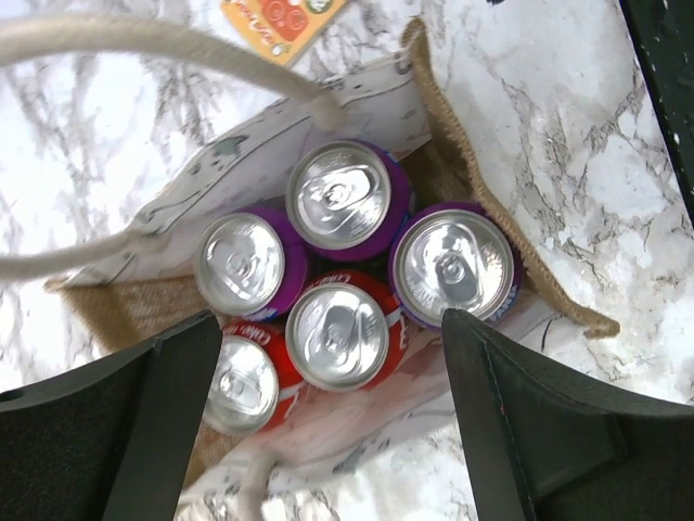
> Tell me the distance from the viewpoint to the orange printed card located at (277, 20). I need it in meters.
Approximately 0.33 metres.
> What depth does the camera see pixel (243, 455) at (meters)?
Approximately 0.23 metres.
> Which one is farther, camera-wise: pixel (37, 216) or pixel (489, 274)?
Pixel (37, 216).
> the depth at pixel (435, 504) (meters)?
Approximately 0.32 metres.
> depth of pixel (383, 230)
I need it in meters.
Approximately 0.21 metres.
